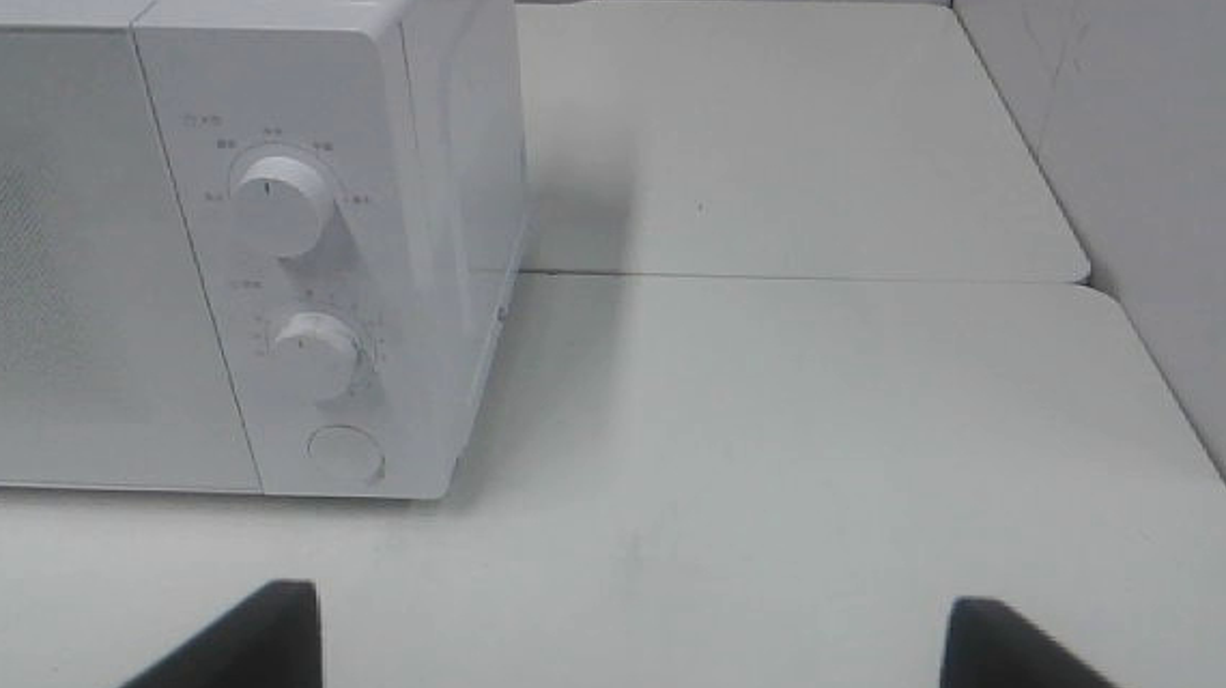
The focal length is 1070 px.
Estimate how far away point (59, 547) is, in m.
0.53
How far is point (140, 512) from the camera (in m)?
0.55
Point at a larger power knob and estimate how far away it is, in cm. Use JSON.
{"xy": [282, 196], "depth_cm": 41.7}
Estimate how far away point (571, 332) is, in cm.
66.6
